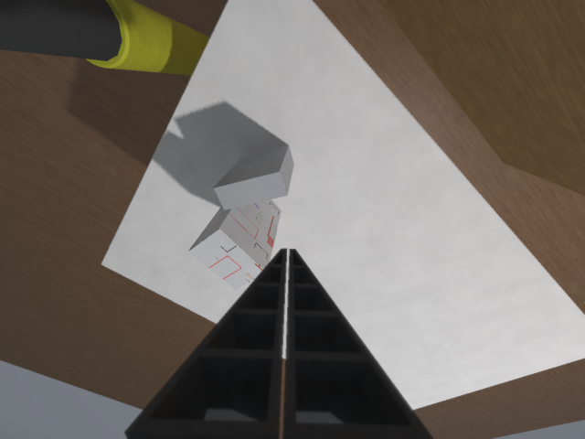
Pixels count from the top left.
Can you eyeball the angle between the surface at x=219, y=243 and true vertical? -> 90 deg
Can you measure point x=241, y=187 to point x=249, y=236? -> 6.7 centimetres
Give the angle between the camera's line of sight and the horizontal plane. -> 59 deg
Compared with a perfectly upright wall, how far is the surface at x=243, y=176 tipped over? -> 1 deg
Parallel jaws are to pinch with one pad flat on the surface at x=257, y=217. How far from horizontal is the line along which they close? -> 0 deg
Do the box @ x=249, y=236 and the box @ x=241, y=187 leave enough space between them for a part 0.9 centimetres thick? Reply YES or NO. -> NO
